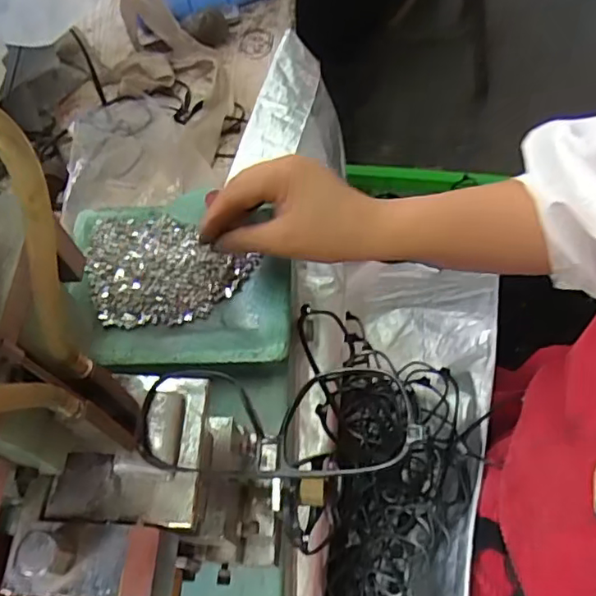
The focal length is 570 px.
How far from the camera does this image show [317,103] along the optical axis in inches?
23.66

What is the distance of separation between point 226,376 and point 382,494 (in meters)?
0.16

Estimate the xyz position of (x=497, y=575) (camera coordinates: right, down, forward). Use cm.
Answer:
(14.2, 19.8, 41.1)

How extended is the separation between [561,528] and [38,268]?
274 mm

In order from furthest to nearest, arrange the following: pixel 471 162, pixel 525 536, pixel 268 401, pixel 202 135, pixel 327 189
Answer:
pixel 471 162 > pixel 202 135 > pixel 268 401 > pixel 327 189 > pixel 525 536

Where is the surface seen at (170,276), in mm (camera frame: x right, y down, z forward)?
(-103, -17, 459)

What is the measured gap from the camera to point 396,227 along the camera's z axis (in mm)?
405

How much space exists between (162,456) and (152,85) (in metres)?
0.50

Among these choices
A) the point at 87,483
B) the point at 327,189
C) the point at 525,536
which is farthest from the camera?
the point at 327,189

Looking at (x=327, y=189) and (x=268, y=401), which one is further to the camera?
(x=268, y=401)

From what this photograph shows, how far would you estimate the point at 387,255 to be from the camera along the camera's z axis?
0.41 m

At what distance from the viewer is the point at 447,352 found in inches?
22.59

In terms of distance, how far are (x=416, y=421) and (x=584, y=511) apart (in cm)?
23.9

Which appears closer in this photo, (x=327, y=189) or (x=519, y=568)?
(x=519, y=568)

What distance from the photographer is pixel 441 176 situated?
1.03 meters

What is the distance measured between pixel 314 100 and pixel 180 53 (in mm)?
196

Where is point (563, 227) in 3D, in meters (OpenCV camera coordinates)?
(0.170, -0.045, 0.374)

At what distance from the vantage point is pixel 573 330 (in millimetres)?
945

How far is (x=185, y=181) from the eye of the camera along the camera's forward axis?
0.60 metres

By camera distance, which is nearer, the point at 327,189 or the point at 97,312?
the point at 327,189

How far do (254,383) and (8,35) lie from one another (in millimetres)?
406

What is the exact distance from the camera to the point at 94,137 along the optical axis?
556 millimetres

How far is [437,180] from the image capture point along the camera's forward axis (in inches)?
40.93
